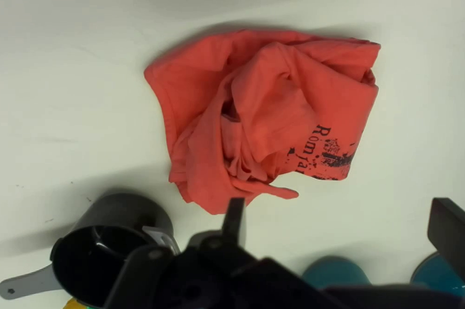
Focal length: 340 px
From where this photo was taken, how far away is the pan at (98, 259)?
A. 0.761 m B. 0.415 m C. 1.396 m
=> B
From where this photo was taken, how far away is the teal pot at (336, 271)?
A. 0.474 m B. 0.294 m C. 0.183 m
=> A
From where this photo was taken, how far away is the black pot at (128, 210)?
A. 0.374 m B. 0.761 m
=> A
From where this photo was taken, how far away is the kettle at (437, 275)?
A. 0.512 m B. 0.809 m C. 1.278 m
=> A
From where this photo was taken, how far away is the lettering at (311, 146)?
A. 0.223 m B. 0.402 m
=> B
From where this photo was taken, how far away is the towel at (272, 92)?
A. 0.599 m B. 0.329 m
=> B
